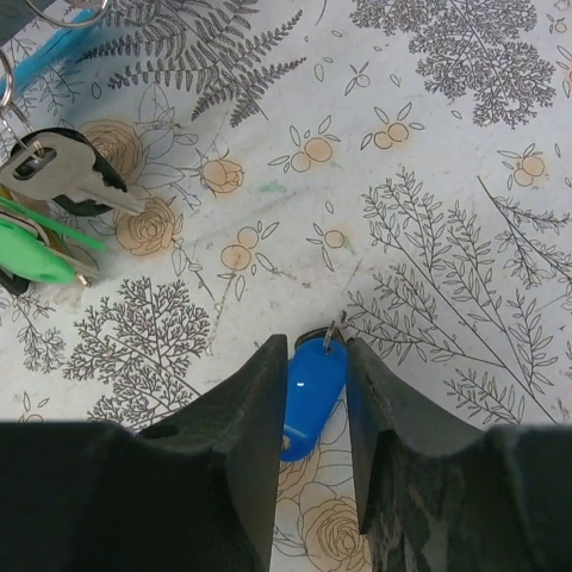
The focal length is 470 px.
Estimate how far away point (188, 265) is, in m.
0.193
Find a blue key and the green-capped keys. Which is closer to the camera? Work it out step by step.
Blue key: pixel (311, 399), depth ≈ 17.0 cm
Green-capped keys: pixel (6, 248), depth ≈ 15.0 cm
Comparison: 15.0 < 17.0
Closer to the camera: green-capped keys
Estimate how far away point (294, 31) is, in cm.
22.2
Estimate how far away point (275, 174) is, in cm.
20.3
